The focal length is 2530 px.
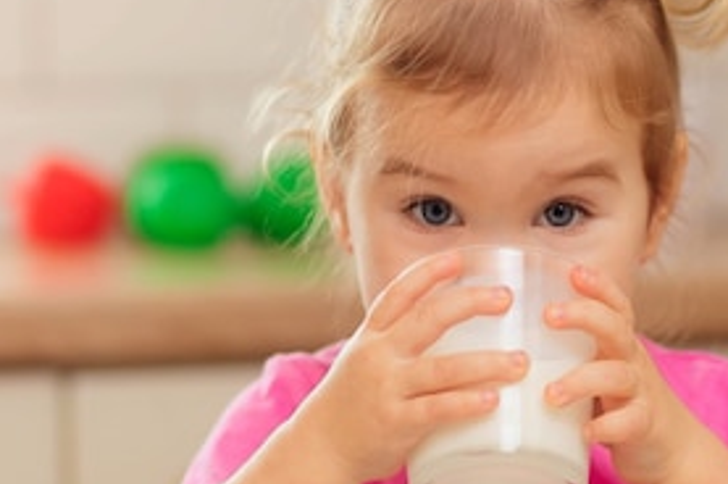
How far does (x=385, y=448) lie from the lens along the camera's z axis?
1030 mm

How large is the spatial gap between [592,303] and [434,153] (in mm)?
248

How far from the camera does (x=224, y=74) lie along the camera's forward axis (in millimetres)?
2566

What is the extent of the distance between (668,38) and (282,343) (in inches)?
28.1

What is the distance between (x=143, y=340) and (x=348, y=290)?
0.16m

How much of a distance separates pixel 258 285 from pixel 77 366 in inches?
6.0

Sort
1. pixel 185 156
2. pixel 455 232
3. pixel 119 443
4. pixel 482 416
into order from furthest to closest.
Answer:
pixel 185 156 > pixel 119 443 > pixel 455 232 > pixel 482 416

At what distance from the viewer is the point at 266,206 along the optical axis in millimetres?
2370

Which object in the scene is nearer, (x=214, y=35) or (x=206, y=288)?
(x=206, y=288)

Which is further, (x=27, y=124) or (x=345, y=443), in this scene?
(x=27, y=124)

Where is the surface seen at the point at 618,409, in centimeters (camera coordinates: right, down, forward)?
(11, 7, 106)

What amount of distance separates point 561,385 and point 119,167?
1.65m

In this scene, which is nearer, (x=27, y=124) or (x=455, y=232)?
(x=455, y=232)

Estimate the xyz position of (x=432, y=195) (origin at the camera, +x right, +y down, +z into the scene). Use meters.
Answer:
(0.03, -0.02, 1.20)

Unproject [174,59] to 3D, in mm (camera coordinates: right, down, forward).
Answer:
(-189, -183, 2562)

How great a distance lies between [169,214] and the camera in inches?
94.3

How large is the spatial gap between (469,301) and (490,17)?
1.12 feet

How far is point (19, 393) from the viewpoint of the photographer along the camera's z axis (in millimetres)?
1970

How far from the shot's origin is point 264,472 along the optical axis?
114 centimetres

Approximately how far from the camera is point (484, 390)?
3.08 feet

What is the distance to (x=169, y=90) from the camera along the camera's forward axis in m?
2.56

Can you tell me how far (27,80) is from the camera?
254cm

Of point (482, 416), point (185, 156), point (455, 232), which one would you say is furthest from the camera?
point (185, 156)
